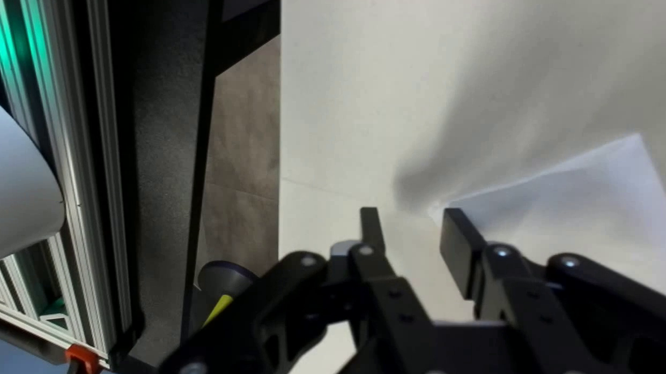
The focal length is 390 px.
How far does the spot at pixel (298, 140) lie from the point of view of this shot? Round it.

18 cm

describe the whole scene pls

A black gripper reaches in from the bottom over a pale, flat surface, with a thin white sheet lying at the right. On the left there's a silver metal frame with a greenish glow on it and a rounded white object at the edge. A brownish floor shows in the gap between the surface and the dark strip beside the frame.

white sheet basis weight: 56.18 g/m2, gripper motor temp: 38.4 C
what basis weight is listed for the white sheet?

It's listed as 56.18 g/m2.

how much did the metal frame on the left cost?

Can't tell the frame's cost from a photo.

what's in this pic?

A black two-fingered gripper is over a pale work surface next to a thin white sheet, with a metal frame off to the left.

